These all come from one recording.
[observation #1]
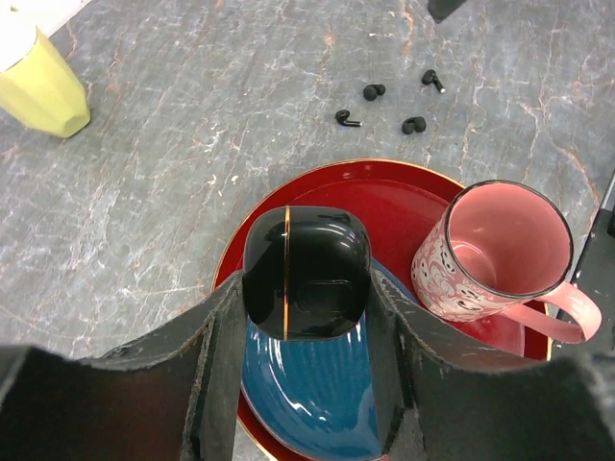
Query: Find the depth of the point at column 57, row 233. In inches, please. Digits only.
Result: 15.8
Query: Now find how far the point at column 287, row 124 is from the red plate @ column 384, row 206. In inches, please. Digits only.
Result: 6.0
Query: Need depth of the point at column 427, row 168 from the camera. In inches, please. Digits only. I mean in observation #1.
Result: 16.3
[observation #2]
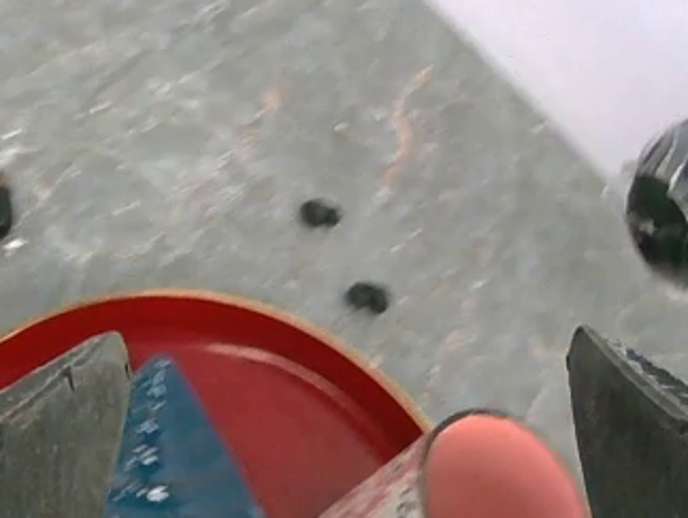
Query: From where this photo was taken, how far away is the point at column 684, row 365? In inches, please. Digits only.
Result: 26.0
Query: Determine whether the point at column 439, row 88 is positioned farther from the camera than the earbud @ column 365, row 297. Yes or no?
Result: yes
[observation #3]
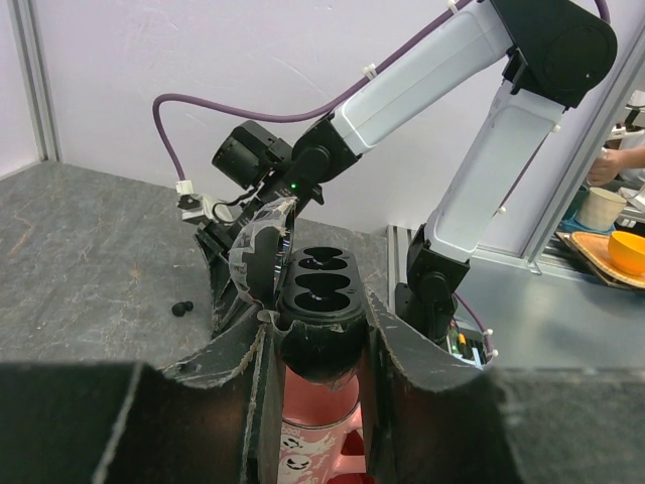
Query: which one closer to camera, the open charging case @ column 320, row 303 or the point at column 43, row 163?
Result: open charging case @ column 320, row 303
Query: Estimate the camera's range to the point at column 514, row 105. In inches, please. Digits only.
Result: 14.5
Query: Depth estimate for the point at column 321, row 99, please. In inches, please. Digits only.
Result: 28.0
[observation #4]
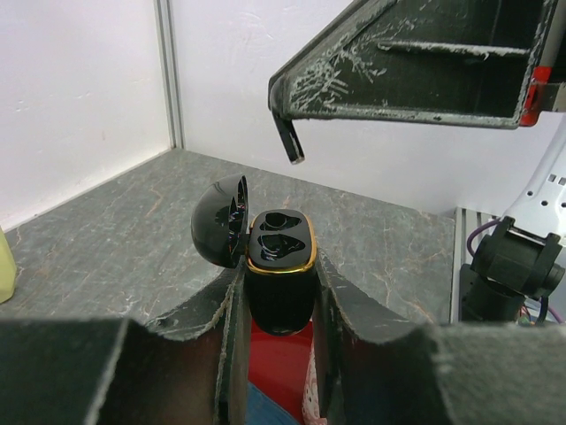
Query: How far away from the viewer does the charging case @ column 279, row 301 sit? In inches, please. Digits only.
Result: 4.3
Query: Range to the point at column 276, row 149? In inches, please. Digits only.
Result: 33.3
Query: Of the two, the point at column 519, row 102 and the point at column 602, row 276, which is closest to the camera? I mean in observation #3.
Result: point at column 519, row 102
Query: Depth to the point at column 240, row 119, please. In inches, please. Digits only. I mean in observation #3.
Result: 29.2
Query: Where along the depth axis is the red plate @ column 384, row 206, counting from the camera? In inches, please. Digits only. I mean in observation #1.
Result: 15.5
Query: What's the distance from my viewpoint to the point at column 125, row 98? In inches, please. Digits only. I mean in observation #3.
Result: 29.6
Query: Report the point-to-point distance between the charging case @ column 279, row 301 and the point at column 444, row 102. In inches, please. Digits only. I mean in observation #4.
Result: 3.5
